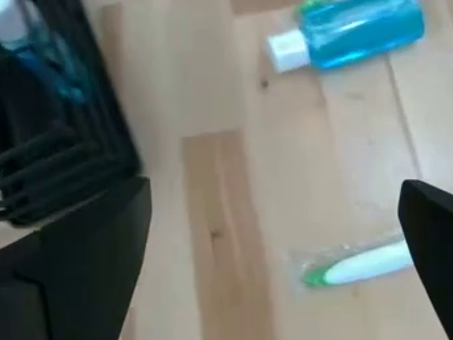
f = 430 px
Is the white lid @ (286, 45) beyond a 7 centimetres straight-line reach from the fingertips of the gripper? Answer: yes
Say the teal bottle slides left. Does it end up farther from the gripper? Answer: no
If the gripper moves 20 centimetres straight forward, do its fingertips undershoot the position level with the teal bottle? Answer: no
